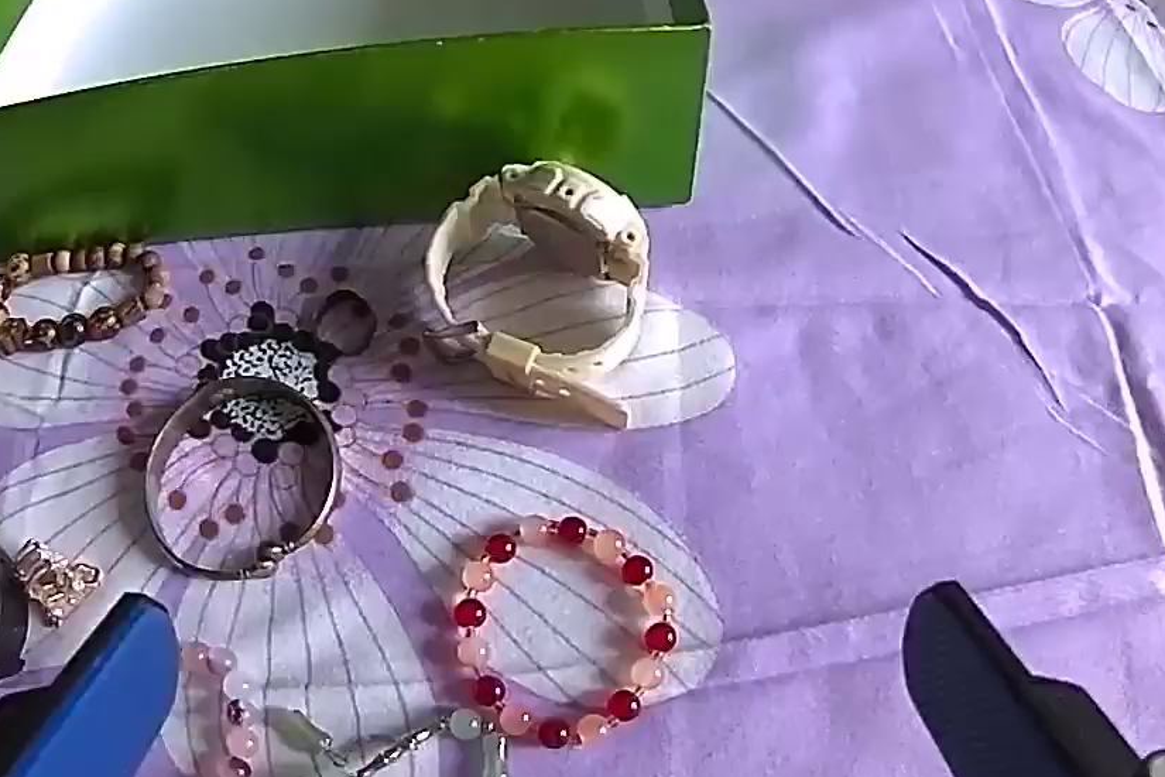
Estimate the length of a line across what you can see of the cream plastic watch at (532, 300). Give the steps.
Physical size ≈ 6.3 cm
Endpoints: (519, 387), (553, 162)
Apparent size = sqrt((553 - 519)^2 + (387 - 162)^2) = 228 px
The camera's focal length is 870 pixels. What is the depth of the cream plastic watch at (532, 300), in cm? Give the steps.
Depth = focal length * physical size / apparent size = 870 * 6.3 / 228 = 24.0 cm
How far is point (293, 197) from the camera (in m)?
0.27
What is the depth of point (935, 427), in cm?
23.6
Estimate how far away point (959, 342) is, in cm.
25.2
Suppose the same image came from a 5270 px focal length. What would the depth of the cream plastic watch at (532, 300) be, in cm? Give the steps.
Depth = focal length * physical size / apparent size = 5270 * 6.3 / 228 = 145.6 cm
